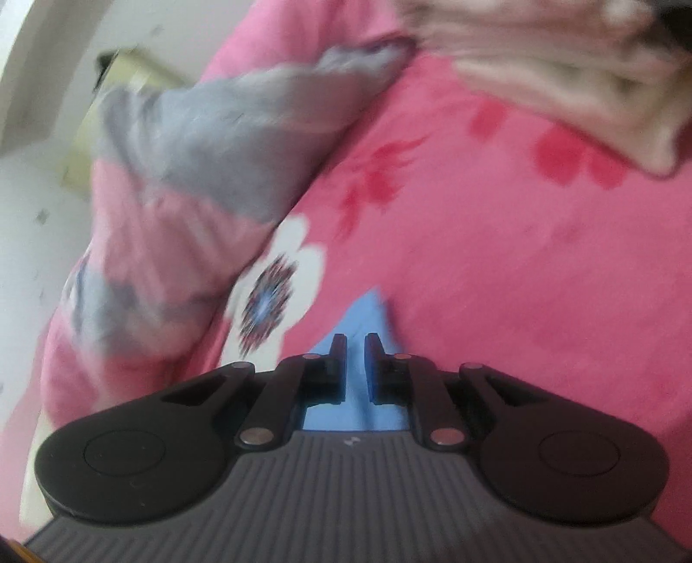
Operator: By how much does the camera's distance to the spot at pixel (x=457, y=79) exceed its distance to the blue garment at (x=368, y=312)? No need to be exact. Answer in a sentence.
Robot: The range offset of the spot at pixel (x=457, y=79) beyond the blue garment at (x=368, y=312) is 8 centimeters.
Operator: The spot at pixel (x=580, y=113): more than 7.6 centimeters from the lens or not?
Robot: Yes
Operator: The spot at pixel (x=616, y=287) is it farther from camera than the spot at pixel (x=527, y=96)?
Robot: No
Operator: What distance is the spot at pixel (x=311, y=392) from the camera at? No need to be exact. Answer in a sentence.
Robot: The distance from the camera to the spot at pixel (x=311, y=392) is 9 centimeters.
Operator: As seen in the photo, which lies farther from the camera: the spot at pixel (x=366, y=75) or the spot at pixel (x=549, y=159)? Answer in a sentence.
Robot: Of the spot at pixel (x=366, y=75) and the spot at pixel (x=549, y=159), the more remote from the camera is the spot at pixel (x=366, y=75).
